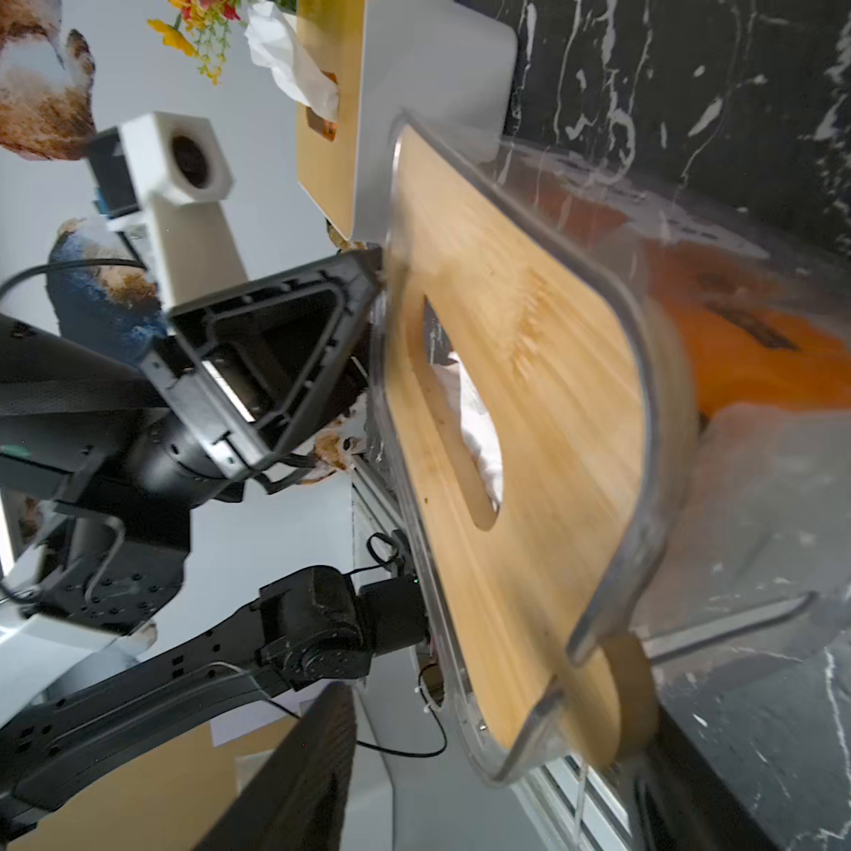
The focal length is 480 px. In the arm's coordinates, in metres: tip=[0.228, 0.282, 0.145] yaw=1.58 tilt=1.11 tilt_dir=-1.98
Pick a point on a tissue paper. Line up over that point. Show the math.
Tissue paper: pixel (276, 51)
Going straight down, the gripper lands at: (842, 579)
Error right in the image ≈ -0.243 m
Error up in the image ≈ 0.240 m
Image right, in the arm's axes = (cos(yaw), sin(yaw)) = (cos(1.58), sin(1.58)) = (-0.009, 1.000)
Image up, in the arm's axes = (-sin(yaw), cos(yaw)) = (-1.000, -0.009)
Move = error right × image right + error up × image up = -0.243 × (-0.009, 1.000) + 0.240 × (-1.000, -0.009) = (-0.238, -0.245) m
Goal = tip + move = (0.228, 0.282) + (-0.238, -0.245) = (-0.010, 0.037) m
Distance to move = √((-0.238)² + (-0.245)²) = 0.342 m
Already lined up (within 0.02 m)? 0.342 ≥ 0.02, so no
